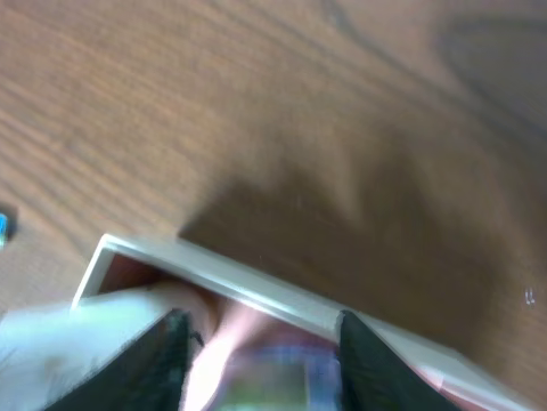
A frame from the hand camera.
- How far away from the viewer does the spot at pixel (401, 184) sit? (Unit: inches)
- ~9.4 in.
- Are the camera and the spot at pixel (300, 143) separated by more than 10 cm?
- Yes.
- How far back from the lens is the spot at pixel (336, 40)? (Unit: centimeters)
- ~24.9 cm.
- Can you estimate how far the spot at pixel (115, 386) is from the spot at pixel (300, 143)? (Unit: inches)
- ~7.9 in.
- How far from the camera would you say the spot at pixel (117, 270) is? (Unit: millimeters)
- ~163 mm.
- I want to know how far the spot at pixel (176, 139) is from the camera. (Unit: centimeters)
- ~25.0 cm.
